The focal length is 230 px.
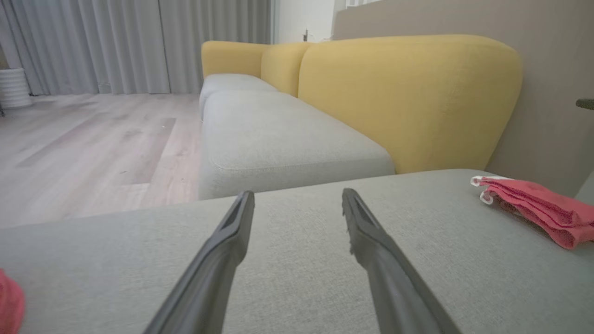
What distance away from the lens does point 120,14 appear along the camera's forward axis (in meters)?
2.604

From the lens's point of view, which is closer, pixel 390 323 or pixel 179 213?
pixel 390 323

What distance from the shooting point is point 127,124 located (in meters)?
1.836

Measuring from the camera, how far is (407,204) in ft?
1.186

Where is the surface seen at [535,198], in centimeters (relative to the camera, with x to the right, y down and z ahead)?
(36.3, 3.2, 32.7)

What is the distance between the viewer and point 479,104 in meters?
0.594

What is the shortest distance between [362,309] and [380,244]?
16.1 centimetres

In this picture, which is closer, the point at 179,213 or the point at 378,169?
the point at 179,213

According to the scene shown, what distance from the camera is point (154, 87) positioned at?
3076 mm

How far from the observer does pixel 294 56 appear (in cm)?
154.5

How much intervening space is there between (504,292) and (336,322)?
0.184m

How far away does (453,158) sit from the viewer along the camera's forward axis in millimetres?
660

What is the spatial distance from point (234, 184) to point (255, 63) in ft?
7.842

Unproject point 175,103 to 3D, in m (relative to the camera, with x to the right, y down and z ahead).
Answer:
(-1.420, -0.867, 2.627)

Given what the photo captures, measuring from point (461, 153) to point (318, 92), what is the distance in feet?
2.663

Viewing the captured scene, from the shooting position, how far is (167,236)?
271mm

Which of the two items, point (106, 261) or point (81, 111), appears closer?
point (106, 261)

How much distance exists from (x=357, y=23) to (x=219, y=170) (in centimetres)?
137.6

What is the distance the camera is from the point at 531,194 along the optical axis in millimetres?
335

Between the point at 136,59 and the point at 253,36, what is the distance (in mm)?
1589

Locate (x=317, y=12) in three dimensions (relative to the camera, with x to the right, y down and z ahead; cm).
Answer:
(17.2, -136.6, 184.1)

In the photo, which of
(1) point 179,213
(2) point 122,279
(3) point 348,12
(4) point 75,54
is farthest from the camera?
(4) point 75,54

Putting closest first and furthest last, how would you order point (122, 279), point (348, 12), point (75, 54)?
point (122, 279), point (348, 12), point (75, 54)
